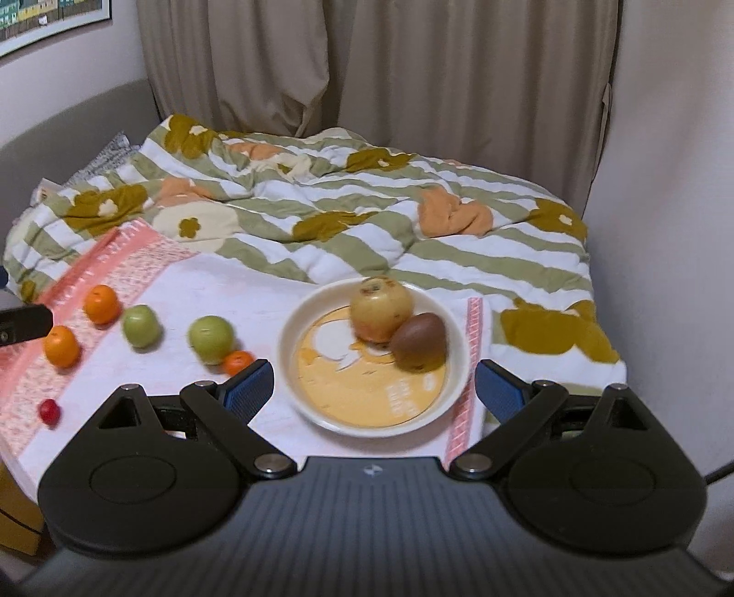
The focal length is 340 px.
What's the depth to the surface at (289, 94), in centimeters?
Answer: 123.6 centimeters.
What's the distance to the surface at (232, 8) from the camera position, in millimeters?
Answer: 1017 millimeters.
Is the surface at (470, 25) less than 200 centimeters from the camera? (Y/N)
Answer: Y.
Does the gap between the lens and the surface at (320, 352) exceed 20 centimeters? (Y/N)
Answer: Y.
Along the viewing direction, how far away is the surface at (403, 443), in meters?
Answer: 0.296 meters.
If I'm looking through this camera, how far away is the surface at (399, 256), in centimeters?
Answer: 81.7 centimeters.
